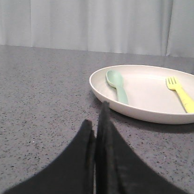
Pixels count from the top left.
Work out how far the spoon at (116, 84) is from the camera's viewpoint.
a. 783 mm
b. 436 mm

b.

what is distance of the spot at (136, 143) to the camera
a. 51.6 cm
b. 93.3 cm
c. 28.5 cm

c.

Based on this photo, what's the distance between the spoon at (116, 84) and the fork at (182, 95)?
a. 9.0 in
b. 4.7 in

b.

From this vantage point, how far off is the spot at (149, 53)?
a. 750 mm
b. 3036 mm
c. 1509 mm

a.

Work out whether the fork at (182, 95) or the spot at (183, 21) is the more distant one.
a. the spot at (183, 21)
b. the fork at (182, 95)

a.

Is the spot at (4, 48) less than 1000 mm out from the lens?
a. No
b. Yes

b.

